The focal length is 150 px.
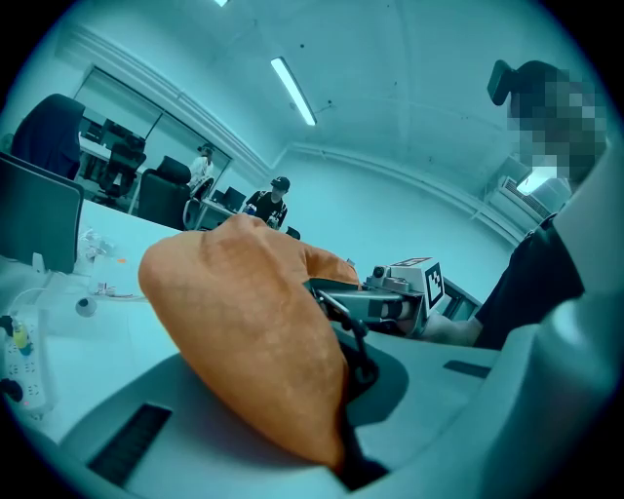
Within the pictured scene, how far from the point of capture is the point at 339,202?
2501mm

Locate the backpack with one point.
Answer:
[244, 331]

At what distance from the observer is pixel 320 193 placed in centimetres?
265.8

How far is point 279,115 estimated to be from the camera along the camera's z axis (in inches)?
94.86

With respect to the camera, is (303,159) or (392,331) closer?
(392,331)

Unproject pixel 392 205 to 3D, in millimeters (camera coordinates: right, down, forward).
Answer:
(1324, -737, 2190)

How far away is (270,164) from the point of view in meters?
3.016

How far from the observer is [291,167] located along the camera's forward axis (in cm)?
303.1

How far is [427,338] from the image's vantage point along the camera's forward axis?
162 millimetres

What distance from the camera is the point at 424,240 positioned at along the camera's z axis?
6.365 feet

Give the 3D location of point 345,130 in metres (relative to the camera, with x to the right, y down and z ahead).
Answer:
(0.628, -2.221, 2.251)

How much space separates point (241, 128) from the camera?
2.123 m

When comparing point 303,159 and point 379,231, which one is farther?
point 303,159

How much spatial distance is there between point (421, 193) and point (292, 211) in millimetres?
2346

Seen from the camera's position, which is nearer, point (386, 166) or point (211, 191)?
point (386, 166)

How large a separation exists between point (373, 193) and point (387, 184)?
0.995ft

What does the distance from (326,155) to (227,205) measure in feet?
7.592

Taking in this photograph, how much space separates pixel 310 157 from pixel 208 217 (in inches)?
98.80
